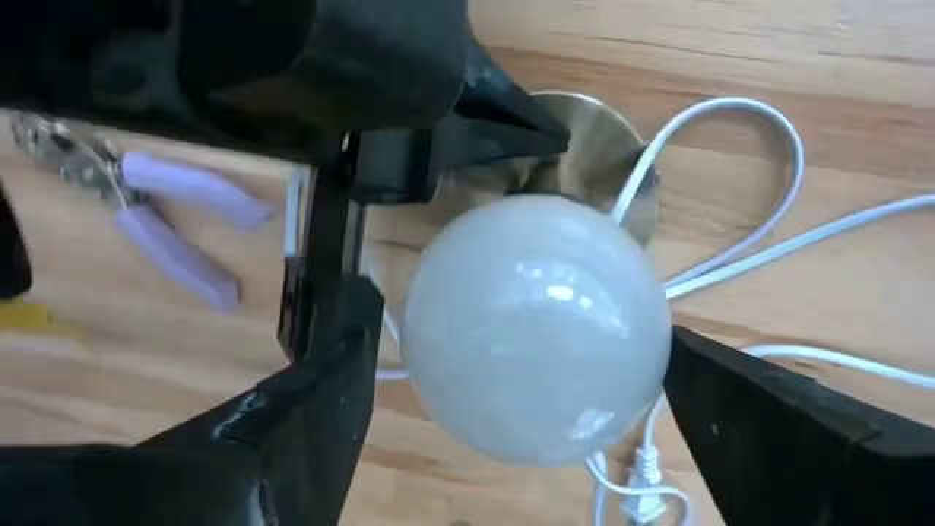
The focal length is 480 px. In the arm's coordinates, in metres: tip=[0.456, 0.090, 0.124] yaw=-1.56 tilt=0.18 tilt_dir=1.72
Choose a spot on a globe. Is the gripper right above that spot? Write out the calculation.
Globe: pixel (529, 325)
Spot straight below the gripper: (518, 345)
Offset right in the picture ≈ 0.002 m
Offset up in the picture ≈ 0.013 m
Picture right, in the arm's axes = (cos(yaw), sin(yaw)) = (cos(-1.56), sin(-1.56)) = (0.011, -1.000)
Picture up, in the arm's axes = (-sin(yaw), cos(yaw)) = (1.000, 0.011)
Move = offset right * picture right + offset up * picture up = 0.002 * (0.011, -1.000) + 0.013 * (1.000, 0.011) = (0.013, -0.002) m
Target = tip + move = (0.456, 0.090) + (0.013, -0.002) = (0.469, 0.088) m
Distance to move = sqrt(0.013^2 + (-0.002)^2) = 0.013 m
Lined up (within 0.02 m)? 0.013 < 0.02, so yes
